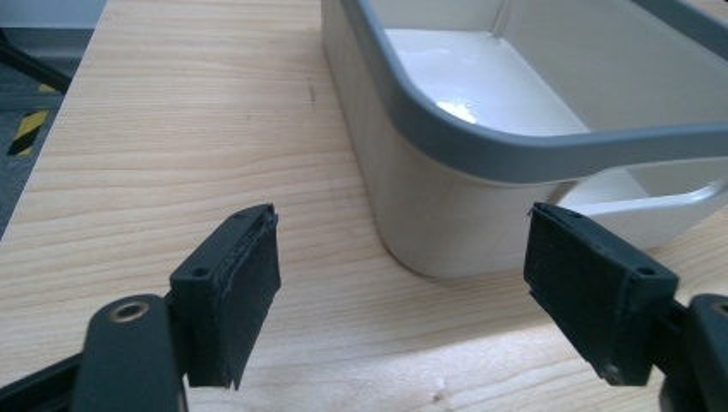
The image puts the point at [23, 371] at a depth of 0.125 metres.
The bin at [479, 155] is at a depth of 0.104 metres.
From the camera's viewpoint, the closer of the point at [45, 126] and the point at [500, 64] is the point at [500, 64].
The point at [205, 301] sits 0.065 metres from the camera.
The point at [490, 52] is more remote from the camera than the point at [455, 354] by 0.177 metres.
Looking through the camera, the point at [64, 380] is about 0.058 metres away.
